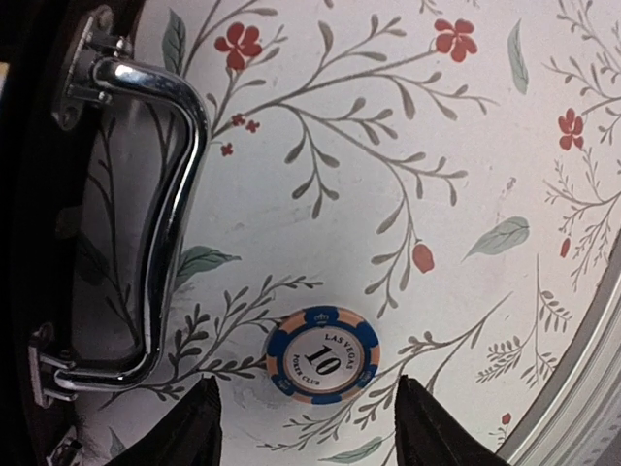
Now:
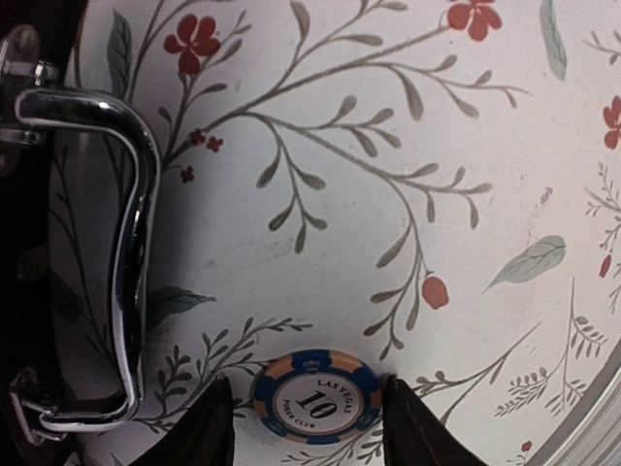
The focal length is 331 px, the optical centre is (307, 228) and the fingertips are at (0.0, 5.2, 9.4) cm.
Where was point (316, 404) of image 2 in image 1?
[322, 360]
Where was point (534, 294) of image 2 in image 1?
[504, 266]
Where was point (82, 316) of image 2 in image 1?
[107, 277]
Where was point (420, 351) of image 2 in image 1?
[411, 311]
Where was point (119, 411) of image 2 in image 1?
[136, 369]
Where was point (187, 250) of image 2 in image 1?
[220, 214]
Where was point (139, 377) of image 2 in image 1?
[160, 334]
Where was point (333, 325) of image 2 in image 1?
[340, 283]
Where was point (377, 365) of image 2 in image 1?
[375, 323]
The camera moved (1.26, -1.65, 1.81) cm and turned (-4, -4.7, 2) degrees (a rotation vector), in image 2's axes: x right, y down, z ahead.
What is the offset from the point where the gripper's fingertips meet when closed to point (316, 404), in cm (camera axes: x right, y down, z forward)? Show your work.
In image 1: (322, 360)
Lens distortion: too large to triangulate
Estimated depth ≈ 9.3 cm
Right of the camera ≈ 0.3 cm
Down from the camera ≈ 5.5 cm
Offset = (right, down, depth) − fingertips = (0.3, 5.5, 9.3) − (0.0, 5.2, 9.4) = (0.3, 0.3, -0.1) cm
If I closed now, would that point be between the fingertips? yes
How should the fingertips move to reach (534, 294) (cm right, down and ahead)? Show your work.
In image 1: (504, 266)
Lens distortion: too large to triangulate
Estimated depth ≈ 8.5 cm
Right of the camera ≈ 7.1 cm
Down from the camera ≈ 2.1 cm
Offset = (right, down, depth) − fingertips = (7.1, 2.1, 8.5) − (0.0, 5.2, 9.4) = (7.1, -3.1, -0.9) cm
If I closed now, would that point be between the fingertips? no
